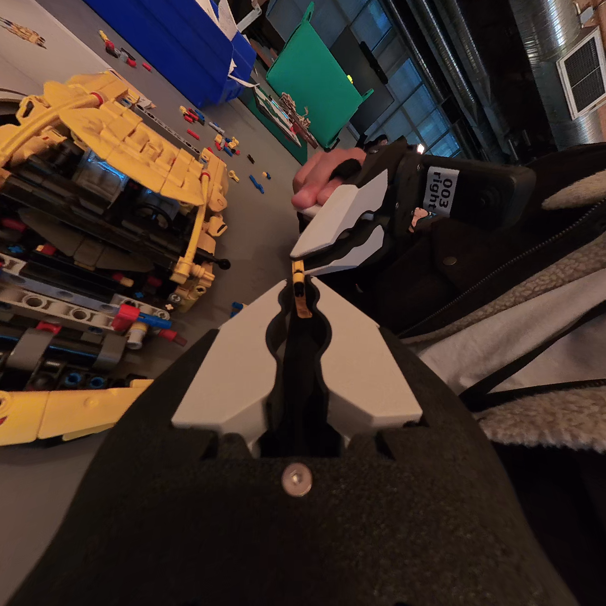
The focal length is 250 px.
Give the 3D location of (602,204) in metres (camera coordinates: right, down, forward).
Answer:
(0.248, -0.081, 0.211)

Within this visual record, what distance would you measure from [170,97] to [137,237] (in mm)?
349

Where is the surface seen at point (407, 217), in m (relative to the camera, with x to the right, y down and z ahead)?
(0.098, -0.080, 0.239)

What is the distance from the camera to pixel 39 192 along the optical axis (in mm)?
114

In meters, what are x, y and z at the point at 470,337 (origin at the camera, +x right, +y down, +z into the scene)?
(0.182, 0.037, 0.276)

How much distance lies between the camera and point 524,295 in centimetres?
25.2

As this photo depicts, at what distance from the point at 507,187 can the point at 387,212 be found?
81 mm

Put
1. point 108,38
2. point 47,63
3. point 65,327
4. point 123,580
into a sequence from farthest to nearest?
point 108,38, point 47,63, point 65,327, point 123,580

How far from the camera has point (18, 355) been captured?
0.09m

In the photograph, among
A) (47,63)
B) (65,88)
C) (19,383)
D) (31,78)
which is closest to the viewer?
(19,383)

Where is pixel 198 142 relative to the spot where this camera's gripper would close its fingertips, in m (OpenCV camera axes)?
(-0.142, -0.203, 0.191)

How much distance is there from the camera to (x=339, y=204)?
0.17 m

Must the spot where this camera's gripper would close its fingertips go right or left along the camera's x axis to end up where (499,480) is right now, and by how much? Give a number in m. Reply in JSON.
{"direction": "right", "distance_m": 0.041}

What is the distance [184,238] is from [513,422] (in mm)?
256

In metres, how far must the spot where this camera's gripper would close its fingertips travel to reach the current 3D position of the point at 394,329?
0.23

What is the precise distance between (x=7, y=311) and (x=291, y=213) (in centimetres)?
39.3

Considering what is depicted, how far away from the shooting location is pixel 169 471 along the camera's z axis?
0.05 m

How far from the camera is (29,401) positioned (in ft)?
0.28

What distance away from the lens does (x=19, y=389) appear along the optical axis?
0.313 ft

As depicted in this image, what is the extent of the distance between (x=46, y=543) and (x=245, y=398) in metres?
0.10

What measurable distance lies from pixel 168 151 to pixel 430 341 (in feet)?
1.04

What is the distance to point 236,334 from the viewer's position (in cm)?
9.2

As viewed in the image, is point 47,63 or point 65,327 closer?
point 65,327

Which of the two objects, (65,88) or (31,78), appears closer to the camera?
(65,88)

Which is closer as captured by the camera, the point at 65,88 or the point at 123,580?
the point at 123,580

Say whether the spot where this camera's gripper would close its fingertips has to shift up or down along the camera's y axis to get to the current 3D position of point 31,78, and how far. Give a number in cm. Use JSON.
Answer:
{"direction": "up", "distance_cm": 16.0}

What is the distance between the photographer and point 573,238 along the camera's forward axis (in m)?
0.23
